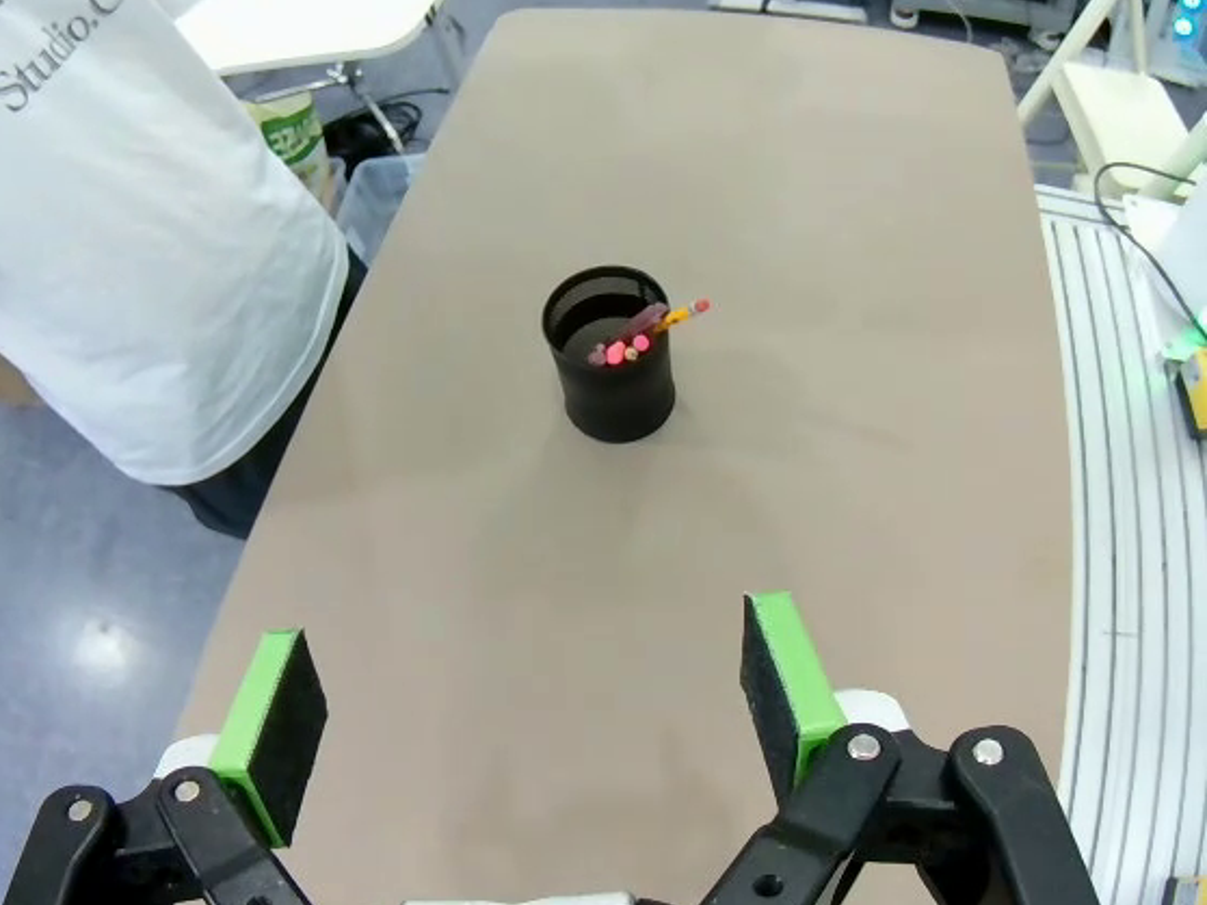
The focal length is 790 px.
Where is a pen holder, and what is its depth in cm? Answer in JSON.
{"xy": [617, 403], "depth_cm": 51.6}
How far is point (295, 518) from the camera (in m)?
0.586
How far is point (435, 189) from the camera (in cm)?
73.9
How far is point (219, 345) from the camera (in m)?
0.697
